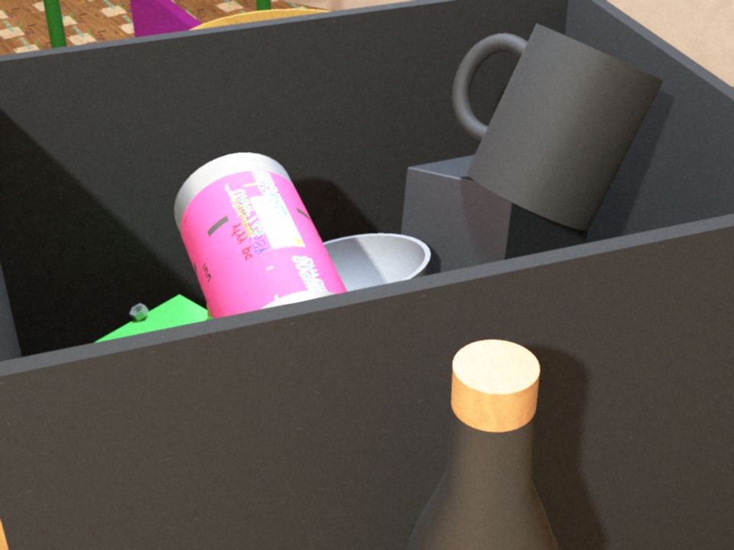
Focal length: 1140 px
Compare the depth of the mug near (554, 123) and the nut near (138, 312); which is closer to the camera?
mug
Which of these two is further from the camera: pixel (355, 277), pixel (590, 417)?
pixel (355, 277)
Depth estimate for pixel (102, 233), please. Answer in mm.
723
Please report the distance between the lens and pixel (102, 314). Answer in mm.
755
